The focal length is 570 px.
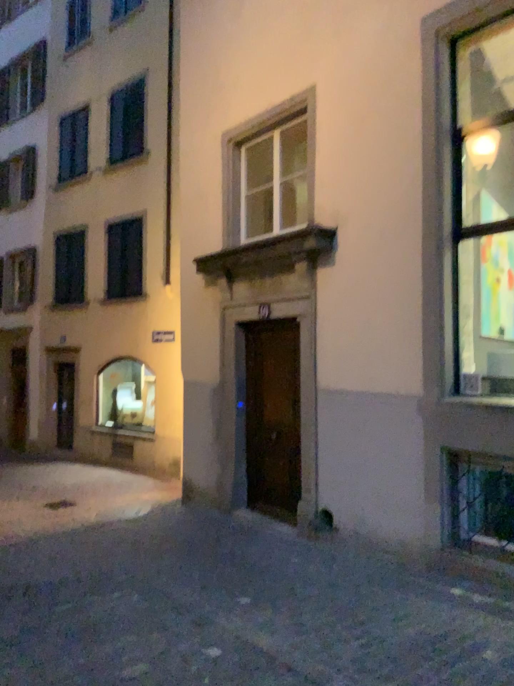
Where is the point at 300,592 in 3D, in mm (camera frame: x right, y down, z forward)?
(309, 1805, 4000)

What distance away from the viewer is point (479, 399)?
4477 millimetres

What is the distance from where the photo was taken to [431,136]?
4.67 meters

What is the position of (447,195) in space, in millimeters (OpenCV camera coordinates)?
(1561, -1141, 4641)

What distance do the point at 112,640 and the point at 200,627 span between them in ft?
1.73

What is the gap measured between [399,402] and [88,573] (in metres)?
2.90

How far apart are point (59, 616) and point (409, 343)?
3327 mm

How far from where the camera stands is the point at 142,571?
455 centimetres

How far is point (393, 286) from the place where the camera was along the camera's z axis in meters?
4.92

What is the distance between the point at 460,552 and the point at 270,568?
59.3 inches

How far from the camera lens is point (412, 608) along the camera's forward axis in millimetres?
3668

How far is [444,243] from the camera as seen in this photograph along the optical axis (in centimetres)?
463

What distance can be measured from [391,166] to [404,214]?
0.45 metres

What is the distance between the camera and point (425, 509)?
15.5 feet

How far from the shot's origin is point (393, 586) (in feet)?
13.3

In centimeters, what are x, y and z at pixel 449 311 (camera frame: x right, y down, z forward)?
(159, -20, 466)

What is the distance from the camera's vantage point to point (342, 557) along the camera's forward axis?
469 cm
